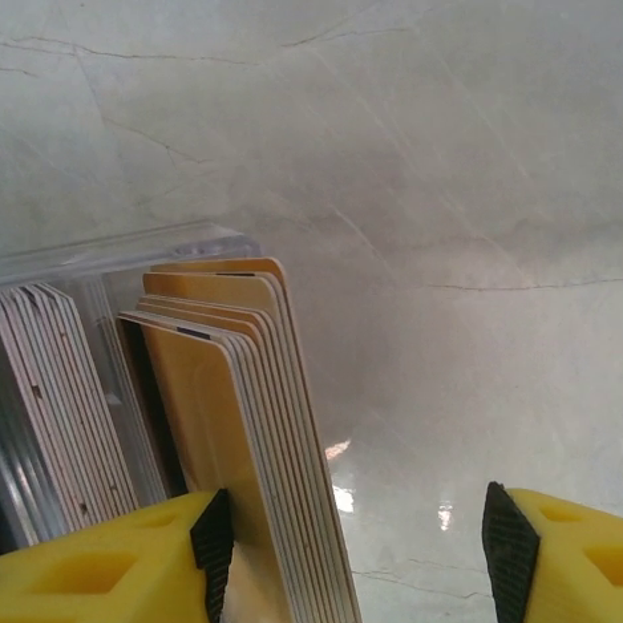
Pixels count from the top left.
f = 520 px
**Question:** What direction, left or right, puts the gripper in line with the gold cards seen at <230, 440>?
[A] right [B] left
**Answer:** [B] left

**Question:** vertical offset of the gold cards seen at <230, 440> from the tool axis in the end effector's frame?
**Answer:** Up by 1.7 cm.

